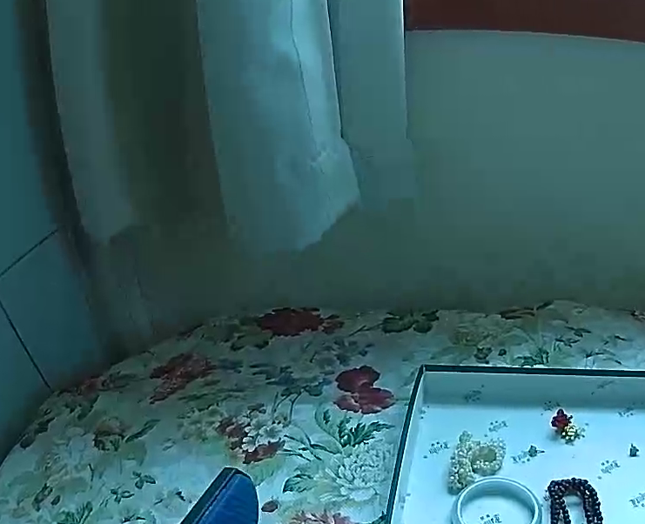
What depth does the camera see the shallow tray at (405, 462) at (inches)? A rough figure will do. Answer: 16 inches
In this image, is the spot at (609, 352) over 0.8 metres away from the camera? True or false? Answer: false
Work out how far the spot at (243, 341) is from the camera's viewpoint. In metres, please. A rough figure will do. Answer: 0.68 metres
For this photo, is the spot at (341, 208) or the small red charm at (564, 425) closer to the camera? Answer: the small red charm at (564, 425)
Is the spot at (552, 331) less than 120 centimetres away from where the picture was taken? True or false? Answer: true
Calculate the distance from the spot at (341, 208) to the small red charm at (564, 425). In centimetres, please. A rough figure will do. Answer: 30 centimetres
